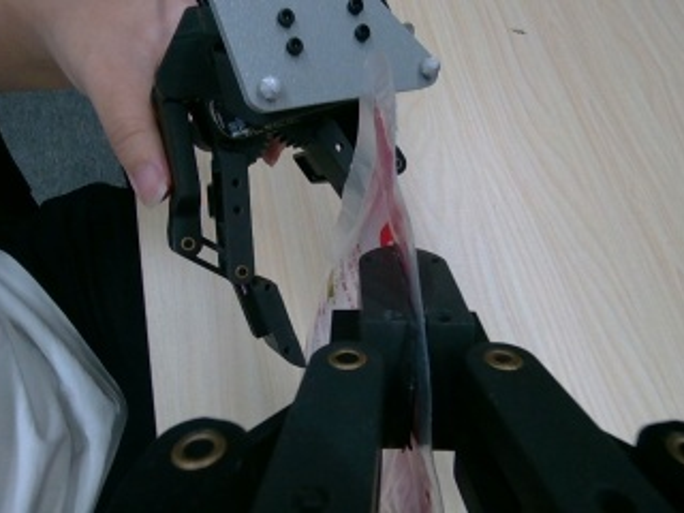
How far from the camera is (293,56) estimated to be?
140mm

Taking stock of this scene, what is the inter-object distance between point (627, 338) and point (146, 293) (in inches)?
14.69

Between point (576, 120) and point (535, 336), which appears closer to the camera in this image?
point (535, 336)

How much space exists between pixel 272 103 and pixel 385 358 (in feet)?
0.31

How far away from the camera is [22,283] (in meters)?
0.39

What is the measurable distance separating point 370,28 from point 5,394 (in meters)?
0.34

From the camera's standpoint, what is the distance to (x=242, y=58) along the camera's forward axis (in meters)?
0.14

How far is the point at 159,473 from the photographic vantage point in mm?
54

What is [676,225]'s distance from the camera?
15.59 inches

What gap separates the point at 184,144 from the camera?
169 millimetres

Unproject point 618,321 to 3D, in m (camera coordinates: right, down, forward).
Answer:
(0.222, 0.052, 0.363)

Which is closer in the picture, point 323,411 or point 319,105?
point 323,411

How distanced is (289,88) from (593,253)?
333 mm

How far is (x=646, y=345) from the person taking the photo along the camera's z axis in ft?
1.17

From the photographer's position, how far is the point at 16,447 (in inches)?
12.37

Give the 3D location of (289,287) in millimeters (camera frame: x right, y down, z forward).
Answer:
(-40, 24, 356)

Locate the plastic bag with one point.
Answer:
(377, 201)

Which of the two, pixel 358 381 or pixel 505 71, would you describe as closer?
pixel 358 381
